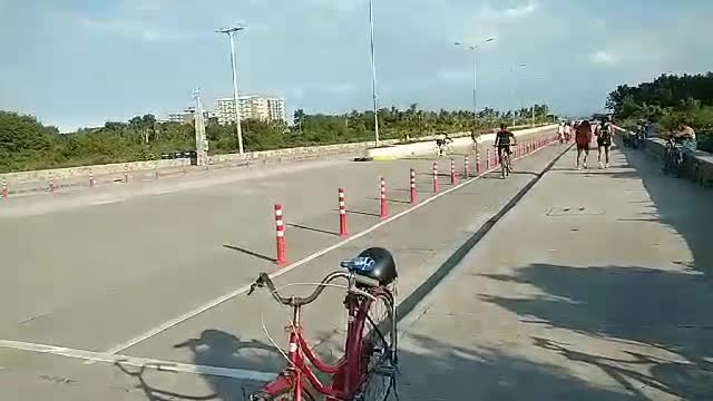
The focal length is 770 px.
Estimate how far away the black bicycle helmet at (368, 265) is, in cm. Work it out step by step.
Opposite edges: (344, 259), (393, 281)
Real span ≈ 35.3 cm
Span in the image = √((393 - 344)² + (281 - 259)²) = 54 px
Depth = focal length × real span / span in the image = 770 × 35.3 / 54 = 503.4 cm
